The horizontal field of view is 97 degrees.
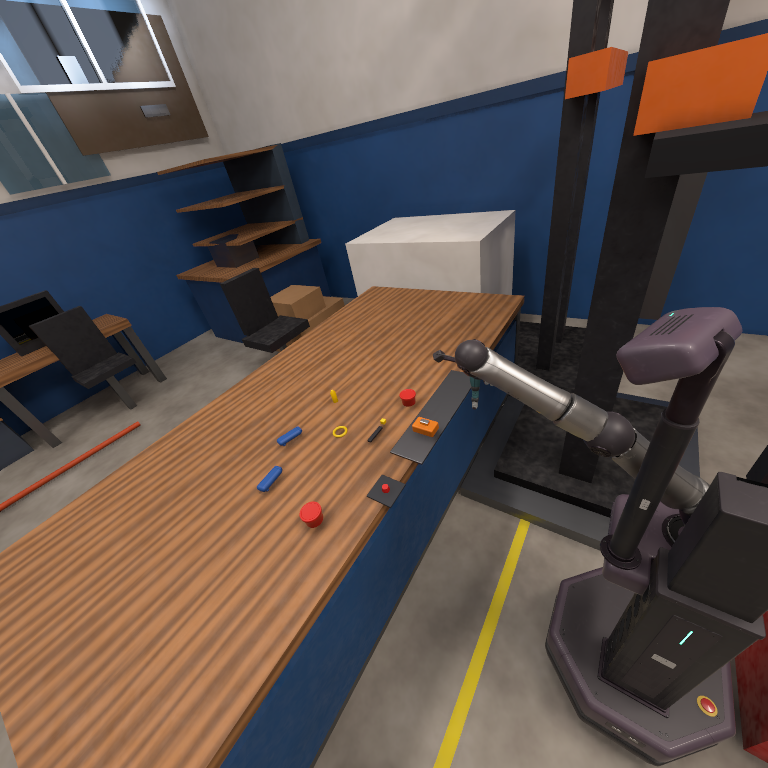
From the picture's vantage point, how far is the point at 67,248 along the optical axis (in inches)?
140.27

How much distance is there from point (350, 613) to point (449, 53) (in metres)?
3.868

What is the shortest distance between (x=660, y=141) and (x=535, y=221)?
102.21 inches

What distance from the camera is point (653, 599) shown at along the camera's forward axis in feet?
2.554

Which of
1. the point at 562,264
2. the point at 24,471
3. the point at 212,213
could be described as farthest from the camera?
the point at 212,213

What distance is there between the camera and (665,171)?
829mm

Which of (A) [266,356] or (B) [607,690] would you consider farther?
(A) [266,356]

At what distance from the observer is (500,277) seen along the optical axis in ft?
9.727

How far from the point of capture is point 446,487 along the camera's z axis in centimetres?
170.5

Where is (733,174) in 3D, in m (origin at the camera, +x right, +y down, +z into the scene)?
(2.386, -1.430, 2.314)

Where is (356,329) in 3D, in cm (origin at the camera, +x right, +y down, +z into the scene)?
(-17.9, -35.5, 220.6)

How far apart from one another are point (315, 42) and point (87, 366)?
383.3 cm

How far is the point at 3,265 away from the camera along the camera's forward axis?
10.574ft

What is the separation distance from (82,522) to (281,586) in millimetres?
931

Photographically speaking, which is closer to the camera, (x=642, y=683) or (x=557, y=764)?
(x=642, y=683)

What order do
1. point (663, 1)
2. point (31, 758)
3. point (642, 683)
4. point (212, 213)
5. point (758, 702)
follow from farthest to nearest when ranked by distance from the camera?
point (212, 213), point (758, 702), point (642, 683), point (663, 1), point (31, 758)

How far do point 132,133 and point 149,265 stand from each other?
1384mm

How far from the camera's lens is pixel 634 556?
85.0 cm

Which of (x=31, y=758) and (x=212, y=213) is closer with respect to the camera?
(x=31, y=758)

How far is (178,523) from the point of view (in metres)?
1.220

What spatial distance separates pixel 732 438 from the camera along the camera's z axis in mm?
2037

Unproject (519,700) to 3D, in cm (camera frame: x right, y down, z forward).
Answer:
(52.4, 122.3, 131.0)

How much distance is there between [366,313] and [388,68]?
2.437m
